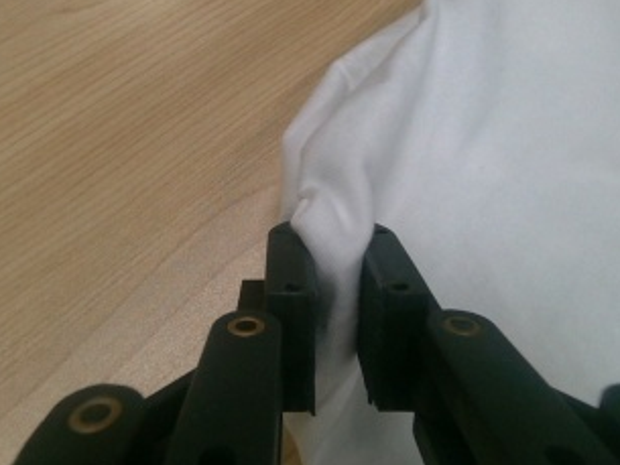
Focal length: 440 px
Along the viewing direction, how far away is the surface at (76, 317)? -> 11.4 cm
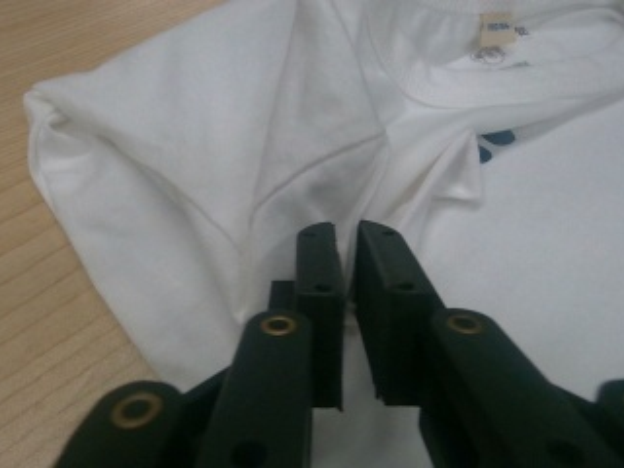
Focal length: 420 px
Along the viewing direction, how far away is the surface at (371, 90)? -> 14.0 cm
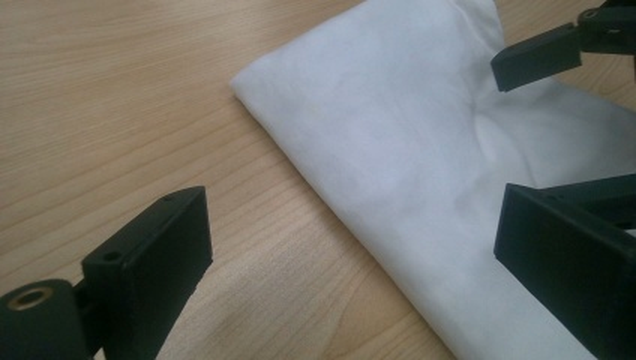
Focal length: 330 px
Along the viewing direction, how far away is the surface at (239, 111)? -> 18.4 cm
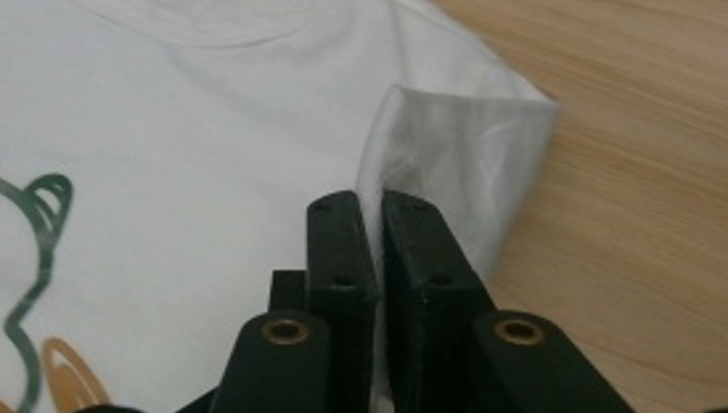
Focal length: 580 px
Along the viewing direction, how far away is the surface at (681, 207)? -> 17.4 cm
